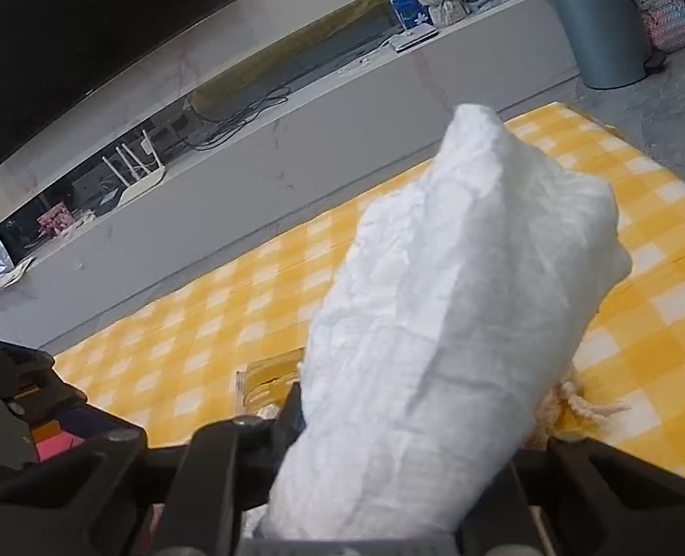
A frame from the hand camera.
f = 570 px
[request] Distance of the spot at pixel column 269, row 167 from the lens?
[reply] I'd estimate 178.9 cm.
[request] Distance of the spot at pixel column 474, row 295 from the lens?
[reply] I'd estimate 7.1 cm.
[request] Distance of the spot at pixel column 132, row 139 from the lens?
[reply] I'd estimate 194.1 cm.
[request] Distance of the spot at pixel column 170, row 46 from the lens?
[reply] I'd estimate 180.4 cm.
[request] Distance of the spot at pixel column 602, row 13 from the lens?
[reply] I'd estimate 134.6 cm.
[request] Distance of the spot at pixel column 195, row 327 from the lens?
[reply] I'd estimate 58.1 cm.
